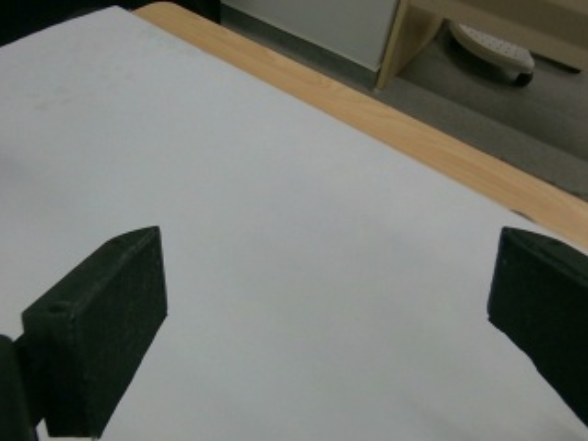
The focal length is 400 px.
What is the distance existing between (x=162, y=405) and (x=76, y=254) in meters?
0.13

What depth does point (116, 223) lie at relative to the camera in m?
0.30

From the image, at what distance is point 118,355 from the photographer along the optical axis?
0.243 ft

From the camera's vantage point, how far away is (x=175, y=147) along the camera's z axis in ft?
1.18

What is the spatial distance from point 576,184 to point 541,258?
1.50 metres

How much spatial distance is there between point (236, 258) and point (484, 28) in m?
1.26

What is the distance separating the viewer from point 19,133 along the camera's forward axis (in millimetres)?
351

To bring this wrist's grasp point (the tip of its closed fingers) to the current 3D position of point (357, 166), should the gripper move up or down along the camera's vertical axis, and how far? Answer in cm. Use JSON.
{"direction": "up", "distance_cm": 5.8}

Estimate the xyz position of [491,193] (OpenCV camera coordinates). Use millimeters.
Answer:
(194, -26, 390)

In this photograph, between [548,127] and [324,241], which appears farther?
[548,127]

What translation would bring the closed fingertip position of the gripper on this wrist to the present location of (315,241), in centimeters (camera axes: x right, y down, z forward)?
(0.8, 0.8, 19.8)

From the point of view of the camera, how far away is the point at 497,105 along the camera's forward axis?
5.030ft

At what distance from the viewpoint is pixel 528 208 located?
383 millimetres

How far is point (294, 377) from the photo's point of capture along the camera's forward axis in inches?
9.68

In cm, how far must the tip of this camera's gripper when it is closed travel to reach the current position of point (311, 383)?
16.1

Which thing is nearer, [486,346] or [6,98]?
[486,346]

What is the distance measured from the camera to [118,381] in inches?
2.92

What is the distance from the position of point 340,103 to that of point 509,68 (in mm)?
1475

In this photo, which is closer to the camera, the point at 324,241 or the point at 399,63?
the point at 324,241

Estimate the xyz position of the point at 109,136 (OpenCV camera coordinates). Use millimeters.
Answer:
(-167, -76, 360)

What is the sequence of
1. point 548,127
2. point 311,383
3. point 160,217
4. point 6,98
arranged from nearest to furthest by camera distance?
point 311,383, point 160,217, point 6,98, point 548,127

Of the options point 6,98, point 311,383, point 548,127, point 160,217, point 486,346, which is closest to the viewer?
point 311,383

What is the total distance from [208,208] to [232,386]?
14.1cm

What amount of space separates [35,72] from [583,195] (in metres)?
1.47

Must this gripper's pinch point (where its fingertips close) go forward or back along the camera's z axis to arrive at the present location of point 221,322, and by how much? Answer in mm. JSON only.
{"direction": "forward", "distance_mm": 150}

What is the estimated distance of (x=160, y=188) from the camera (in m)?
0.33

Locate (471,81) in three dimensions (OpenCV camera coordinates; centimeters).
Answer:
(72.3, -56.6, 162.1)
